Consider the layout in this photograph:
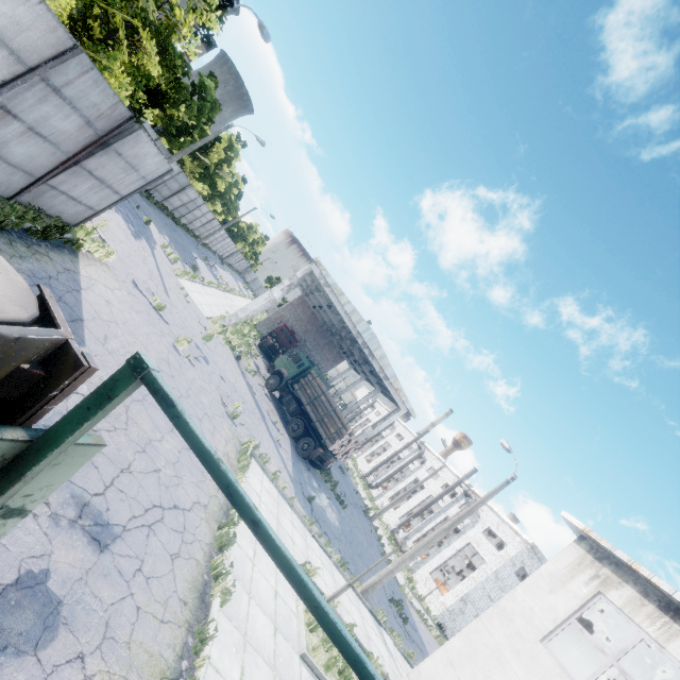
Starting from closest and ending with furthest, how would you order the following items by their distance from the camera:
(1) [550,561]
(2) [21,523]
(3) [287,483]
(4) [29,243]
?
(2) [21,523]
(4) [29,243]
(1) [550,561]
(3) [287,483]

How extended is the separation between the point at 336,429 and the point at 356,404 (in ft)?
39.8

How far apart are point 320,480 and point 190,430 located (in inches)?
892

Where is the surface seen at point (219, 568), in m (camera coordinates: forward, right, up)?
(6.84, -2.43, -4.61)

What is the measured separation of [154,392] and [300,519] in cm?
1402

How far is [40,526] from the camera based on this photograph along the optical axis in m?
4.41

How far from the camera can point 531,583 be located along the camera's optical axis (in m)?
10.1

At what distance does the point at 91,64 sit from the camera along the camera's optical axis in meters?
6.91

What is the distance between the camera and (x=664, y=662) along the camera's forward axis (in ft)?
37.2

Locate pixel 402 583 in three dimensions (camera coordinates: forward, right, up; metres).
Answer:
(27.20, 4.97, -19.51)

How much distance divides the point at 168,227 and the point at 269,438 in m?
22.2

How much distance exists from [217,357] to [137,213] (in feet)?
37.9

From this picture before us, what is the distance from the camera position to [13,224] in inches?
314

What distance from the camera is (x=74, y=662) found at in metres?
3.84

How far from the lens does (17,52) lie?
569 centimetres

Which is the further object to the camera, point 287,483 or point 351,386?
point 351,386

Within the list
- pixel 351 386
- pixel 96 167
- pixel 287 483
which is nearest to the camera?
pixel 96 167

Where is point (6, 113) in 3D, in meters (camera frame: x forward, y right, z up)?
(6.65, -6.51, 4.44)

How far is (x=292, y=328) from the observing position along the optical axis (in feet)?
148

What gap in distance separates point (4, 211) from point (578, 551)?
1728cm

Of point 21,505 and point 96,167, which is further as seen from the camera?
point 96,167

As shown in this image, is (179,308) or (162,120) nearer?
(179,308)

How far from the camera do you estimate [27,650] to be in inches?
138
